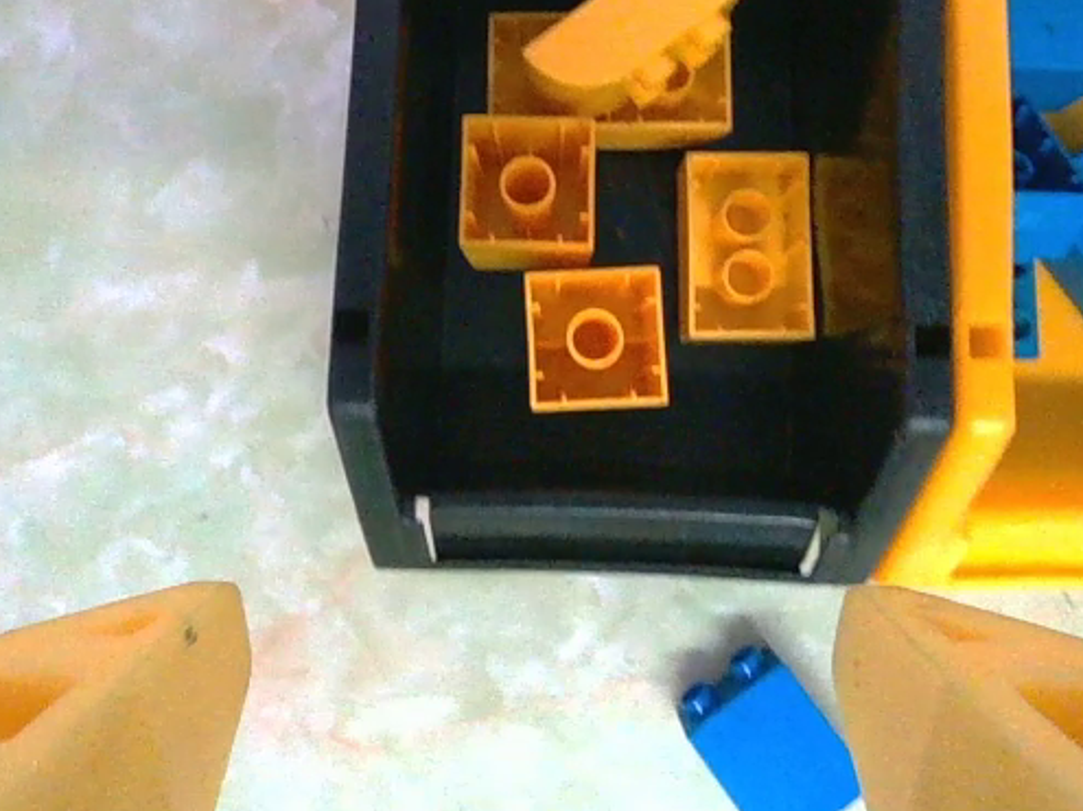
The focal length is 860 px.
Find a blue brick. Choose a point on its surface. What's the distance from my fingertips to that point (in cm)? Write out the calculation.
Where the fingertips would meet: at (539, 574), depth ≈ 9.5 cm
Blue brick: at (755, 726), depth ≈ 21.8 cm
Ahead = object depth − fingertip depth = 21.8 − 9.5 = 12.3 cm
Right of the fingertips ≈ 5.7 cm
Down from the fingertips ≈ 7.8 cm
Distance = √(ahead² + right² + down²) = √(12.3² + 5.7² + 7.8²) = 15.6 cm
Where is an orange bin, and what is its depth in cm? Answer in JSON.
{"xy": [1007, 501], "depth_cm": 19.6}
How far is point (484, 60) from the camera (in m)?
0.250
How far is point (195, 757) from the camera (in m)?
0.082
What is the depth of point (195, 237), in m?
0.251
